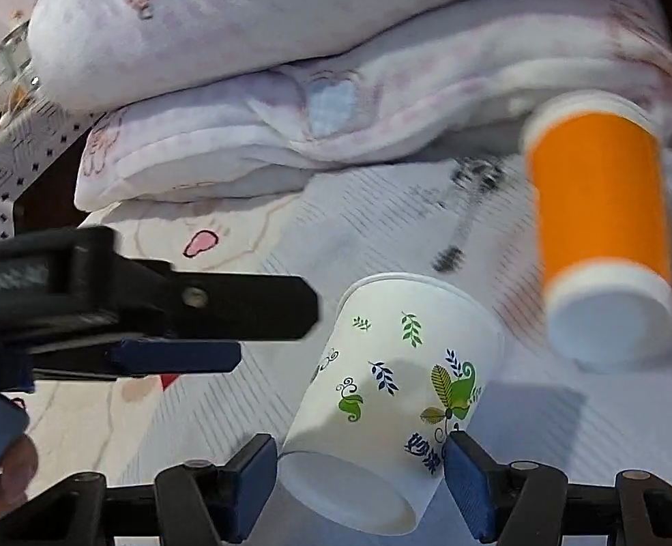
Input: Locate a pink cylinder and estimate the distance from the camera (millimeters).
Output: Not in the image.
Input: Give a pixel on the orange cup, and its distance along the optical axis in millimeters.
Output: (600, 225), 202 mm
Input: What's nearer the camera in this picture, the patterned sheet at (668, 457) or the spot at (340, 44)?
Output: The patterned sheet at (668, 457).
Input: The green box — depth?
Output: Can't see any green box.
